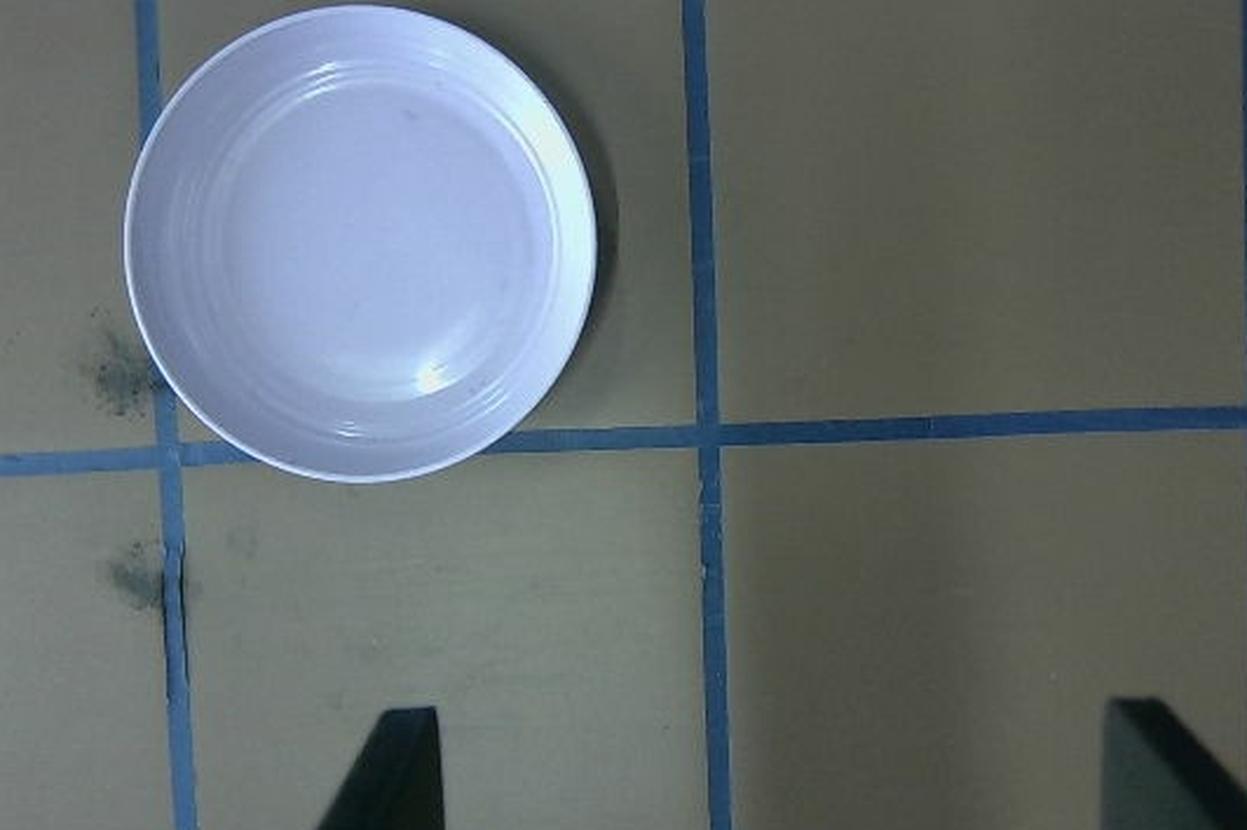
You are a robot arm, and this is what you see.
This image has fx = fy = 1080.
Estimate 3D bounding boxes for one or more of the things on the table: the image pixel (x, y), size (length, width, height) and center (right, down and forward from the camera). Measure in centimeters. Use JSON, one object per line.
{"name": "white plate", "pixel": [359, 240], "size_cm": [19.4, 19.2, 2.1], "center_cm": [-11.0, -7.2, 46.9]}

